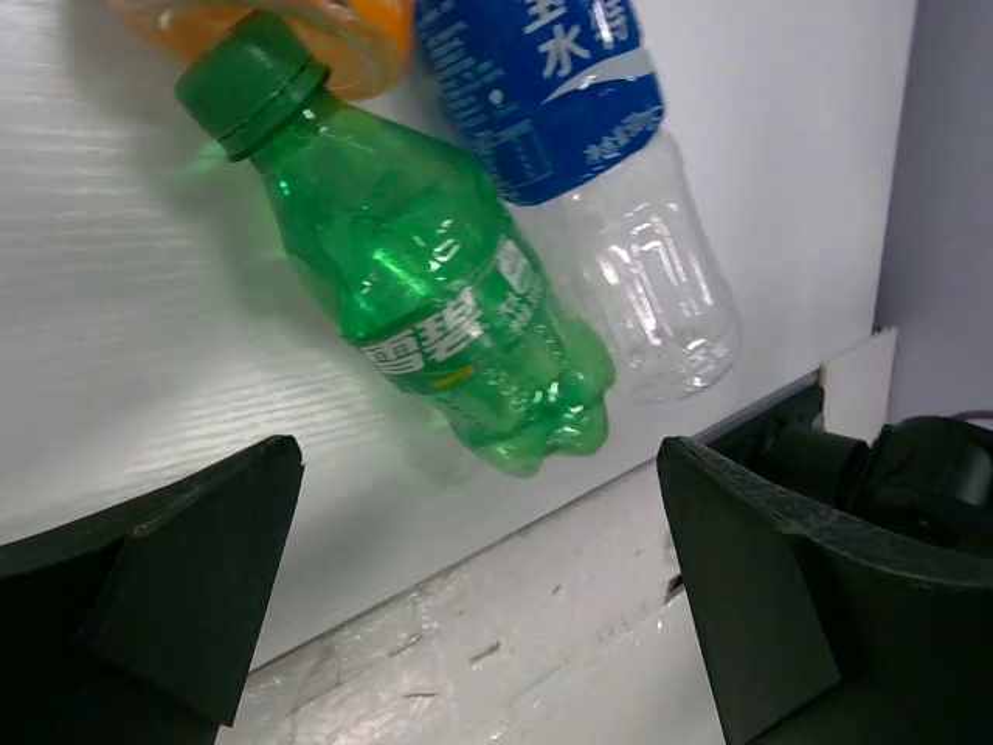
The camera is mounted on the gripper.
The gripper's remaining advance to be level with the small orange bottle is 6 cm.
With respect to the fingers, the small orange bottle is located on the left.
